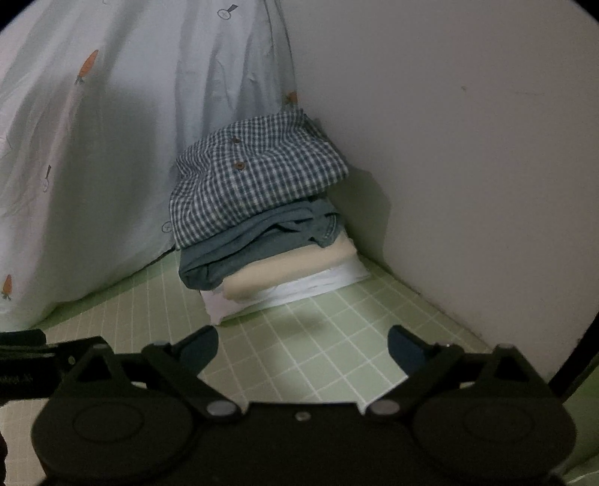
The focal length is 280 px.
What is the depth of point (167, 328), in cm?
44.8
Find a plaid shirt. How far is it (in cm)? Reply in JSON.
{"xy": [254, 166], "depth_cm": 33.4}
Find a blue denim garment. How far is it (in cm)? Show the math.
Location: (300, 223)
Edges: (178, 272), (338, 213)
Span in pixels = √((338 - 178)² + (272 - 213)²) = 171 px
Real span ≈ 24.1 cm
Depth = focal length × real span / span in pixels = 280 × 24.1 / 171 = 39.5 cm
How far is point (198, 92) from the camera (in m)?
0.42
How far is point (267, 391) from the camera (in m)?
0.33
